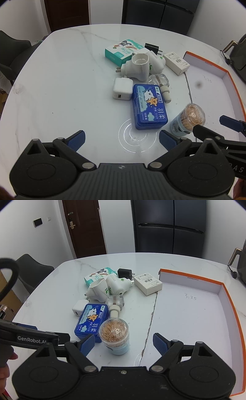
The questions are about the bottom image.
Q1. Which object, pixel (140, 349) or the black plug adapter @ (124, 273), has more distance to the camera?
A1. black plug adapter @ (124, 273)

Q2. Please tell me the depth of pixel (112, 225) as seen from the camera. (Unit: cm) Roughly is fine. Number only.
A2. 98

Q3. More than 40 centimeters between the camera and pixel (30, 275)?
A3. Yes

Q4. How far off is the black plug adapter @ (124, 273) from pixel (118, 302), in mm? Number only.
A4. 127

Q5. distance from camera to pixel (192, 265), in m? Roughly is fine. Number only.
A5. 0.42

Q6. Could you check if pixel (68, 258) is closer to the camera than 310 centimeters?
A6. Yes

